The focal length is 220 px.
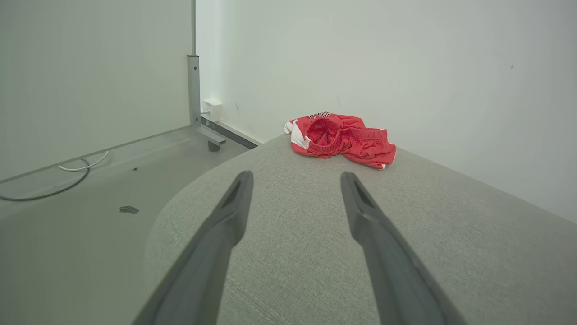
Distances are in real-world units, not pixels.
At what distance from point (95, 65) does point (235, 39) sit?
0.505 metres

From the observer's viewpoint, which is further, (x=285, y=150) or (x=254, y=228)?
(x=285, y=150)

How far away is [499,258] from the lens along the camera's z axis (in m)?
0.261

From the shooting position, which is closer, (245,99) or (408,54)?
(408,54)

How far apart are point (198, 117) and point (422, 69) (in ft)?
2.865

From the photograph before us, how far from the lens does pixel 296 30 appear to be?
75.6cm

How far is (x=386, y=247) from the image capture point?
71 millimetres

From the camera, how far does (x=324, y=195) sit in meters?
0.323

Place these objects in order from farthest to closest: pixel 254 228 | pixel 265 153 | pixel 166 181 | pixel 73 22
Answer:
pixel 166 181, pixel 73 22, pixel 265 153, pixel 254 228

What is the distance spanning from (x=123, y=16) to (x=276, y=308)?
2.936 ft

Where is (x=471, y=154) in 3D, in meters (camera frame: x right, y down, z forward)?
(0.530, -0.049, 0.613)

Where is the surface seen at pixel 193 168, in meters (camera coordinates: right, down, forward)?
(-0.388, -0.014, 0.888)

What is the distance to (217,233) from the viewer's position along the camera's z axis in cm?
7.4

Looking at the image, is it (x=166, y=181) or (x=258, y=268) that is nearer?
(x=258, y=268)

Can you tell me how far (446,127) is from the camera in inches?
24.59

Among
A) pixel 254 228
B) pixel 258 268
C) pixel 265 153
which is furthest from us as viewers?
pixel 265 153

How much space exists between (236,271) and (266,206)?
9.5cm

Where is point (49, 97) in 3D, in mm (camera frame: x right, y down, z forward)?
(-672, -209, 576)

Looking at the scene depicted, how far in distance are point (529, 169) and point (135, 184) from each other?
1.200m

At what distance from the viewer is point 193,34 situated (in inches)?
33.27

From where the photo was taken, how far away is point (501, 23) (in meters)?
0.488

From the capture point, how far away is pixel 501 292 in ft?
0.742

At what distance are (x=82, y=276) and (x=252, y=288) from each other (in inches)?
20.45
